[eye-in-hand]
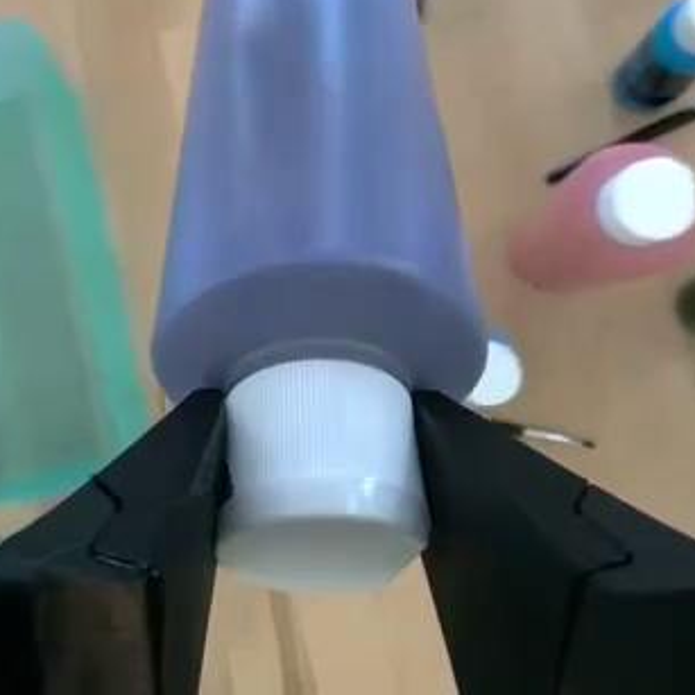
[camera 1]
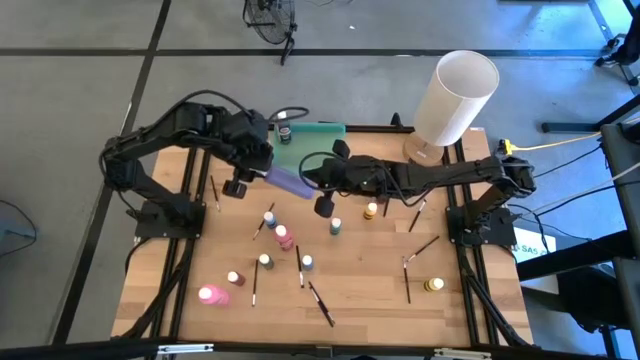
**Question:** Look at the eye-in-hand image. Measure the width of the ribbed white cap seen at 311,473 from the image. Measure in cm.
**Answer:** ~2.3 cm

